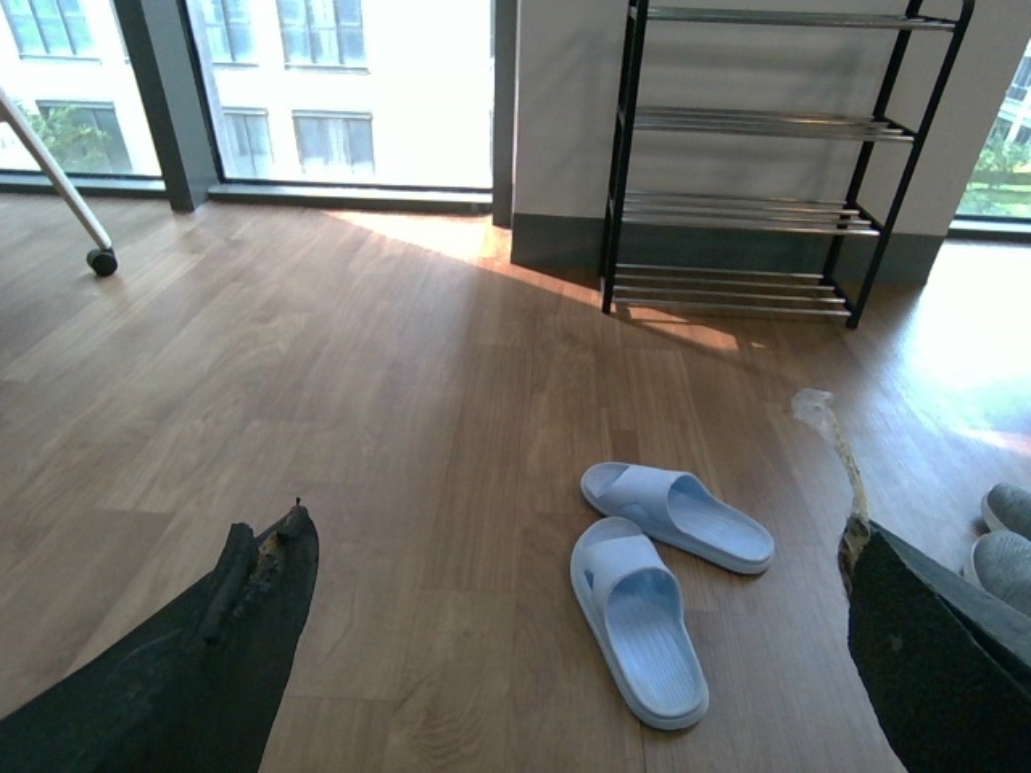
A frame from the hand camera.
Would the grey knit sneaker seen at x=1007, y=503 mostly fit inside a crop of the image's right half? Yes.
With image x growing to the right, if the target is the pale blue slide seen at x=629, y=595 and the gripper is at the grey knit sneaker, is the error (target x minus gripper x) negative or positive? Negative.
